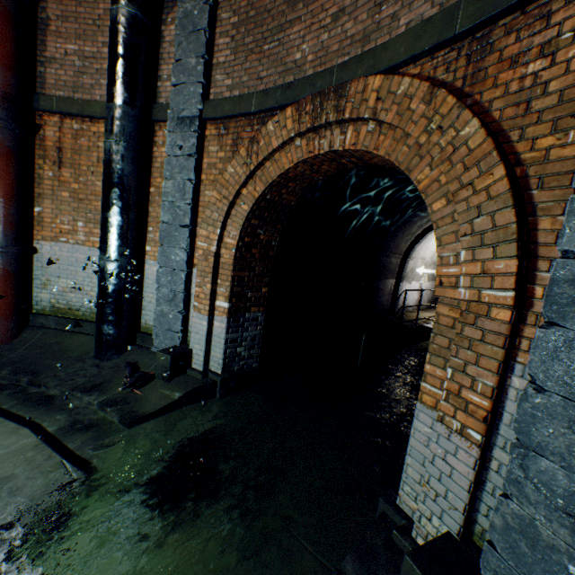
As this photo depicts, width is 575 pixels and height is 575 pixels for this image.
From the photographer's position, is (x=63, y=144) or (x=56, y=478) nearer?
(x=56, y=478)

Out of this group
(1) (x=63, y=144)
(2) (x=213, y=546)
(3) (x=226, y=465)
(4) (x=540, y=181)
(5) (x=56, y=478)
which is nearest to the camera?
(4) (x=540, y=181)

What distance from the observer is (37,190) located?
5.70m

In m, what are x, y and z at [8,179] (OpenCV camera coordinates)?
(-4.92, -1.91, 5.07)

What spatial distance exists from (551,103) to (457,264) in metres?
1.20

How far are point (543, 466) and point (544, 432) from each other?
0.20 m

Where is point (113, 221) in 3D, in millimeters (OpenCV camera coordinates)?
(-3000, -1139, 4961)

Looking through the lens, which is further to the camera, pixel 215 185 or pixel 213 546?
pixel 215 185

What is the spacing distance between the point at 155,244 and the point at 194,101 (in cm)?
258

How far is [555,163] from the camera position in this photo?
1.89 m

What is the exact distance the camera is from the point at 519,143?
6.81ft

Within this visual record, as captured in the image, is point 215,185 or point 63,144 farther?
point 63,144

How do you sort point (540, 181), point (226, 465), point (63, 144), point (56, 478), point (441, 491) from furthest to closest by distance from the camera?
point (63, 144), point (226, 465), point (56, 478), point (441, 491), point (540, 181)

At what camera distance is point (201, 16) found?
456 cm

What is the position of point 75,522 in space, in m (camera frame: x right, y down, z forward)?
(-2.14, 2.37, 2.90)

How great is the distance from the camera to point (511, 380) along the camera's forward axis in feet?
6.67

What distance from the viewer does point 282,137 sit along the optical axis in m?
3.97

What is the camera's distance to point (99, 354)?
530cm

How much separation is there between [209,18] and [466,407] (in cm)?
625

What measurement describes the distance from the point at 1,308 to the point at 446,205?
734cm

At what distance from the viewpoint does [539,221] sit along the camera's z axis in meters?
1.95

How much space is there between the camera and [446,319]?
2.51 metres

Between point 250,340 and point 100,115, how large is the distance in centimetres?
506
